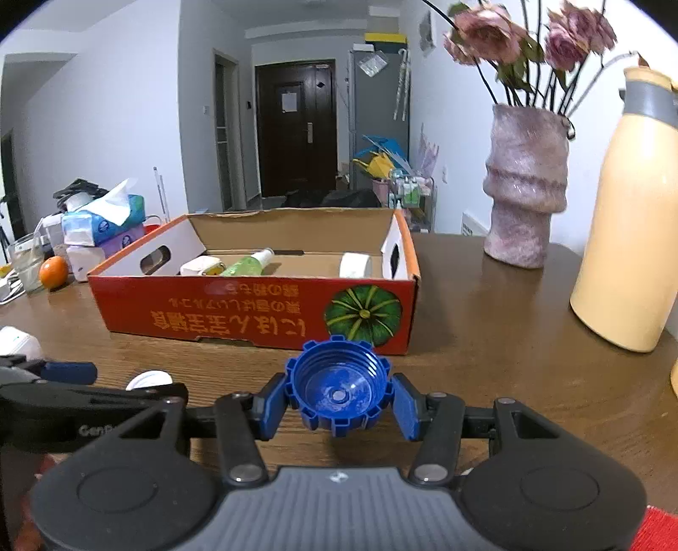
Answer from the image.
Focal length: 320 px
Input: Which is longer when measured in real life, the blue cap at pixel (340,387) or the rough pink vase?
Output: the rough pink vase
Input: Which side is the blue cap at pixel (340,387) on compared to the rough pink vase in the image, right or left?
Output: left
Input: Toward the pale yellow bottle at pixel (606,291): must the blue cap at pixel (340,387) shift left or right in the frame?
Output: right
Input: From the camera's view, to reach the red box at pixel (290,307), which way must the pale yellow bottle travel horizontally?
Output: left
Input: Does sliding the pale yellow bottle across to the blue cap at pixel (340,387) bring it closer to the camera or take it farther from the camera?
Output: closer
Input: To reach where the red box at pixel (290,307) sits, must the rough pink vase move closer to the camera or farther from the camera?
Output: closer
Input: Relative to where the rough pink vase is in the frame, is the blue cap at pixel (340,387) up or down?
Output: down
